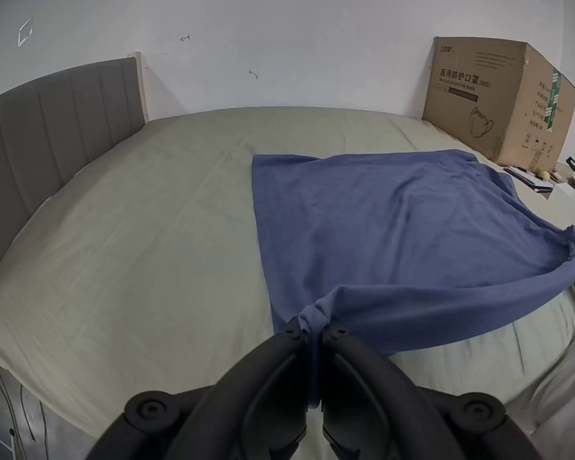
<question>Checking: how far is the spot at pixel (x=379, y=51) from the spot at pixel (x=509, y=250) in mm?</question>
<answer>1099</answer>
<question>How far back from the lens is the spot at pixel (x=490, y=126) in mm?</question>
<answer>571</answer>
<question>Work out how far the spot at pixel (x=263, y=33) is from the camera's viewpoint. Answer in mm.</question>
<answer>784</answer>
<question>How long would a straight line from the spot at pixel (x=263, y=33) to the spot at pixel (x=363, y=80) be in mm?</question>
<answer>544</answer>
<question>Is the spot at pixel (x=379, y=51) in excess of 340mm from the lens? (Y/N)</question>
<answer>Y</answer>
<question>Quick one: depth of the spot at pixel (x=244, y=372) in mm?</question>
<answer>67</answer>
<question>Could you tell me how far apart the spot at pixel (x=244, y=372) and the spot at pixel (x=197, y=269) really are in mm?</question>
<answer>209</answer>
